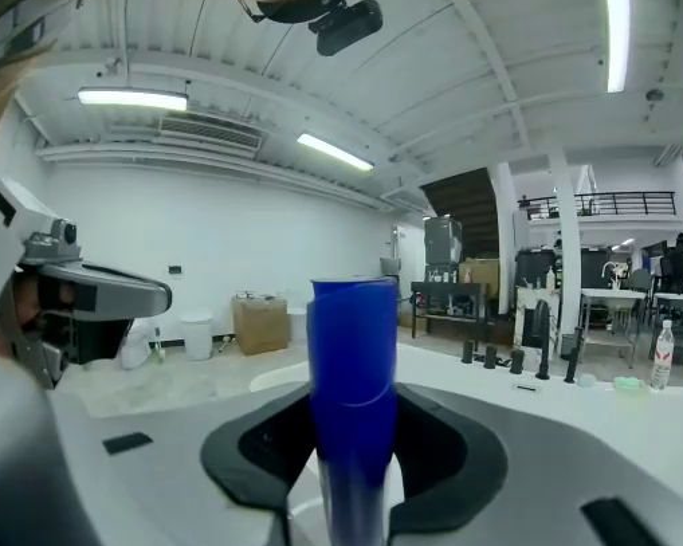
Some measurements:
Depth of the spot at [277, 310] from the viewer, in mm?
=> 2493mm.
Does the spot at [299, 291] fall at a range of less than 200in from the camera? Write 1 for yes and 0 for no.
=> 1
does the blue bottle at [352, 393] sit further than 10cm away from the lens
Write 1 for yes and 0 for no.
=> 0
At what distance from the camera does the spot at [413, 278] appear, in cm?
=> 553.6cm.
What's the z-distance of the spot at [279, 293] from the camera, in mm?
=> 3201mm.
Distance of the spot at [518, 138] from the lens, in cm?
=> 191.8cm.
